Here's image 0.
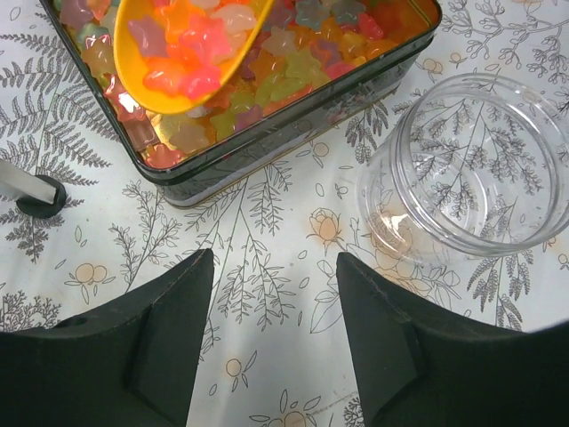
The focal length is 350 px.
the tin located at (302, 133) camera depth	19 centimetres.
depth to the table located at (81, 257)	19 centimetres.
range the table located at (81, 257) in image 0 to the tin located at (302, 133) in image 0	14 centimetres.
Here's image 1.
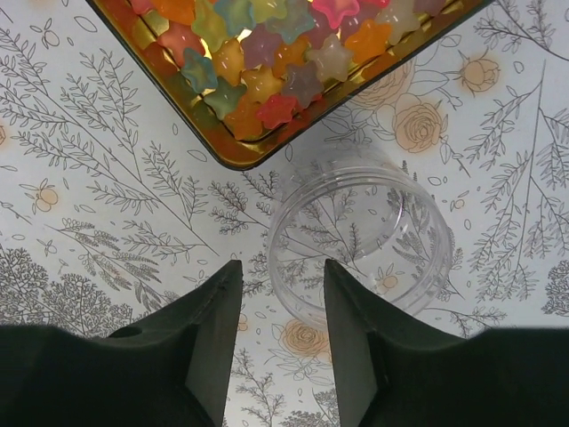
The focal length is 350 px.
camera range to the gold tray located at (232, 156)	14 centimetres.
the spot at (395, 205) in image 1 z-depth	21 centimetres.
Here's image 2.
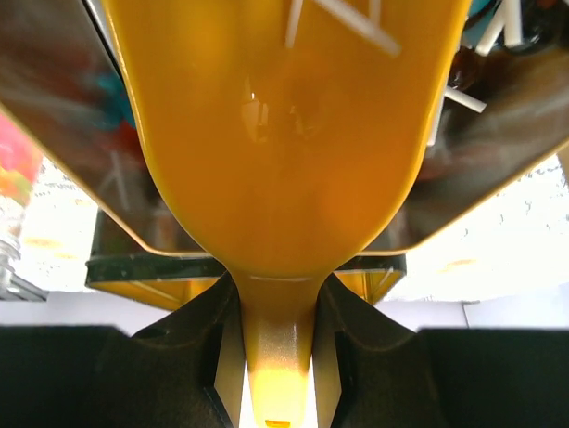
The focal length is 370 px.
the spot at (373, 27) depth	7 centimetres.
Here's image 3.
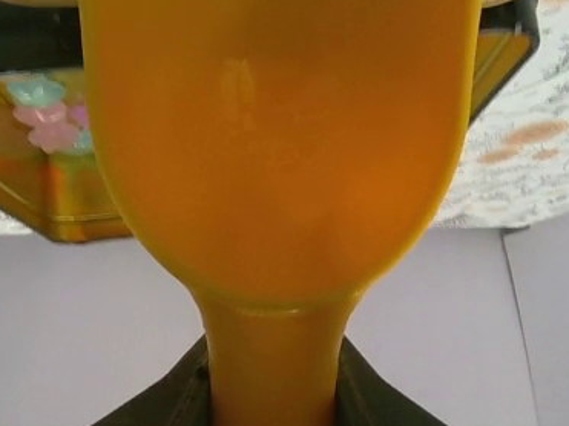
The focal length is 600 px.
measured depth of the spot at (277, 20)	8 centimetres.
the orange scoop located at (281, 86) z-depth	9 centimetres.
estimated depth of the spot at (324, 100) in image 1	16 centimetres.
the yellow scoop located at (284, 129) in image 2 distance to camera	9 centimetres.
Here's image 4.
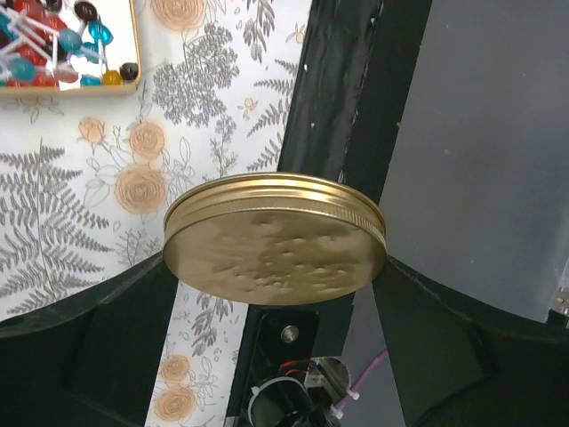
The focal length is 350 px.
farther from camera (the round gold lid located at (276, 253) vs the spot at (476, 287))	The spot at (476, 287).
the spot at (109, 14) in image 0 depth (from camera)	21 centimetres.
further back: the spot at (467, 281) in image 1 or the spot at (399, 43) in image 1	The spot at (467, 281) in image 1.
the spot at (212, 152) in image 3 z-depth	9 centimetres.
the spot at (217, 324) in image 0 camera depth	18 centimetres.
